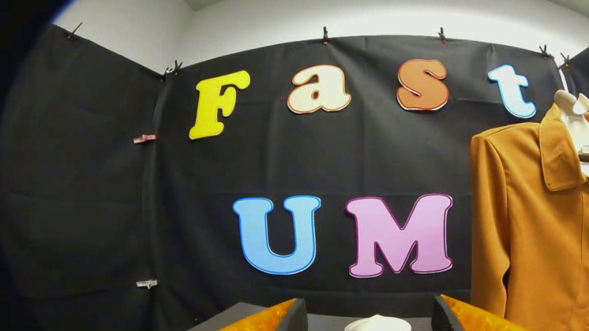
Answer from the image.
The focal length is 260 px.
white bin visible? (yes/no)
No.
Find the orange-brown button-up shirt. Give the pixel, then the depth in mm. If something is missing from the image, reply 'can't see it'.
<562, 230>, 201 mm
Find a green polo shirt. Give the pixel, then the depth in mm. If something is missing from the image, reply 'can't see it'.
can't see it
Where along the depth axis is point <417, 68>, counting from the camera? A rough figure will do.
874 mm.
